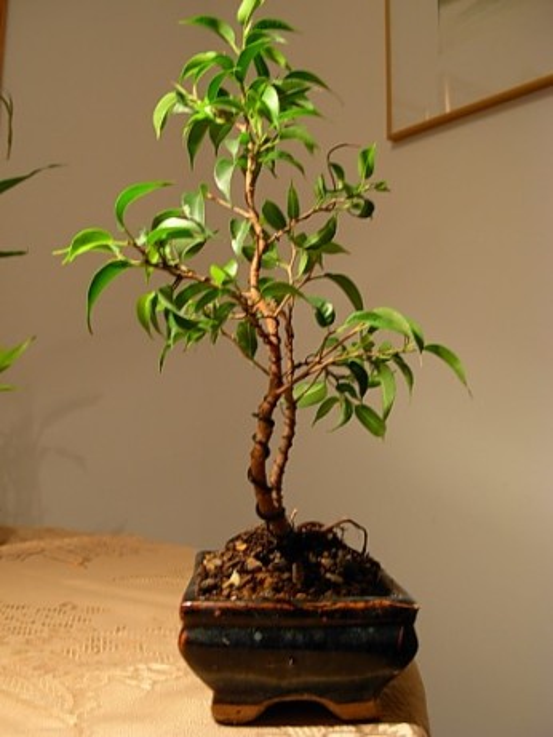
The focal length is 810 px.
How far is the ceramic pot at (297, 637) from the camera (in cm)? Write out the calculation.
Edges: (177, 639), (417, 639)
Physical span ≈ 15.7 cm
Span in the image = 417 - 177 = 240 px
Distance from the camera = focal length × physical span / span in the image = 810 × 15.7 / 240 = 53.0 cm
